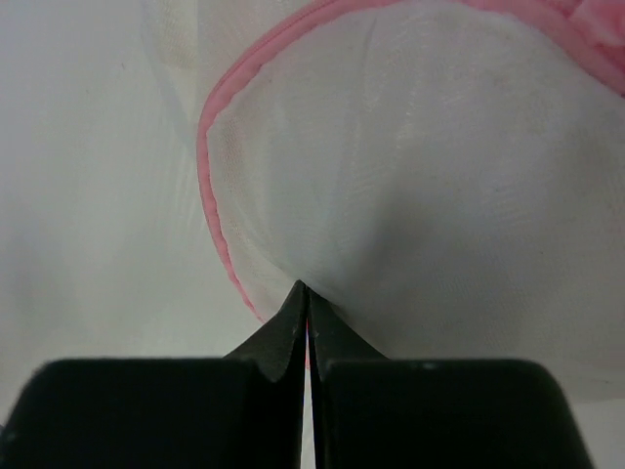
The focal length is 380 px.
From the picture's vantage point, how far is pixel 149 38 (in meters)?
0.168

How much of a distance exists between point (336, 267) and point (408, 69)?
0.072 meters

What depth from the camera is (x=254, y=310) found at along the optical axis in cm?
18.5

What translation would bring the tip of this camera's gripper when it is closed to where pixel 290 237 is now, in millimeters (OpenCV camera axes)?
(-6, -20, 4)

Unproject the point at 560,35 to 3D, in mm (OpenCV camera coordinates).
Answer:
(67, -54, 101)

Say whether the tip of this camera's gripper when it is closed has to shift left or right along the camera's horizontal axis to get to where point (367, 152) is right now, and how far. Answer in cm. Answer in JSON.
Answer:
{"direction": "right", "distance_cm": 2.1}

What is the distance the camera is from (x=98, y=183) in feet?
0.653

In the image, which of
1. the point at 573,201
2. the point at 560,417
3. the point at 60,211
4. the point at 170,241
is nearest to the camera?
the point at 560,417

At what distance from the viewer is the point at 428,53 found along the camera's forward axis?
0.113 metres

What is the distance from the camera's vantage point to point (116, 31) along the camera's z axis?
6.81 inches

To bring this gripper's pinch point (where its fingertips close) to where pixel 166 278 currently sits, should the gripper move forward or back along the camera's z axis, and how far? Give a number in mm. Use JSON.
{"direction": "forward", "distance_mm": 52}

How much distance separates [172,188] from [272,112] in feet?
0.240

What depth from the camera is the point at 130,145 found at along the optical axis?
18.6cm

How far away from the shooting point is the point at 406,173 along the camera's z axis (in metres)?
0.125

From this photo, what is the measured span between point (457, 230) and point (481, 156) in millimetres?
25

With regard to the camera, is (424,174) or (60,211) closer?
(424,174)

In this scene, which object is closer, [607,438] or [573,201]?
[573,201]

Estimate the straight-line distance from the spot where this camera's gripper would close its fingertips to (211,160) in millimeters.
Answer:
70

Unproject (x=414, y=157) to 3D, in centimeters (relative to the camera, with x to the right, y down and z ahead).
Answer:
(3.3, -2.5, 12.2)

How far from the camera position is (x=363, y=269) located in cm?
14.1

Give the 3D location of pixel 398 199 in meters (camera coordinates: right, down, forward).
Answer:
(0.030, -0.012, 0.129)

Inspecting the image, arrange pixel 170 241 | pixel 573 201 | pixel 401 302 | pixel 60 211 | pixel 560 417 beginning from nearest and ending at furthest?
pixel 560 417
pixel 573 201
pixel 401 302
pixel 170 241
pixel 60 211

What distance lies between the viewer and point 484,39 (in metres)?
0.107

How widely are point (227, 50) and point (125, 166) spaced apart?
0.082 meters

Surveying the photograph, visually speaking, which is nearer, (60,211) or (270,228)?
(270,228)

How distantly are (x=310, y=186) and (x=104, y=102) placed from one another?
0.394 ft

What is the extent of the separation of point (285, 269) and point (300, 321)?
6.0cm
